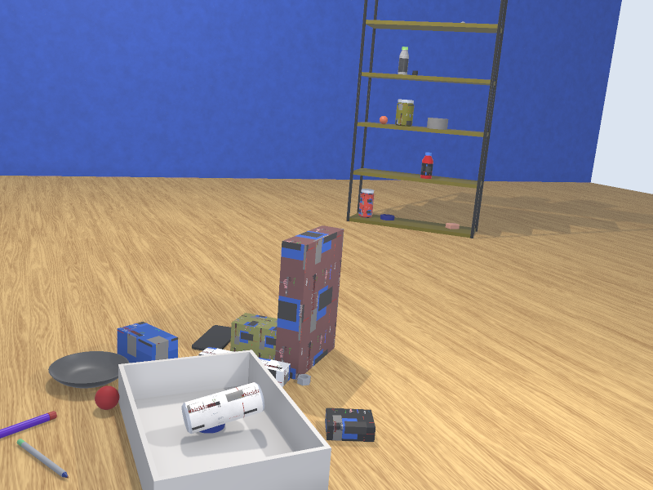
> Depth of the can seen at <223, 407> from the viewer (m)?
1.04 m
> What's the depth of the surface at <290, 286> in this frame (m)?
1.27 m
> What distance separates the surface at <158, 404> from the camera (m)?
1.16 m
> Which of the surface at <194, 309> and the surface at <330, 256> is the camera farther from?
the surface at <194, 309>
> How far back from the lens is the box seen at <255, 335> (m)?
1.39 m
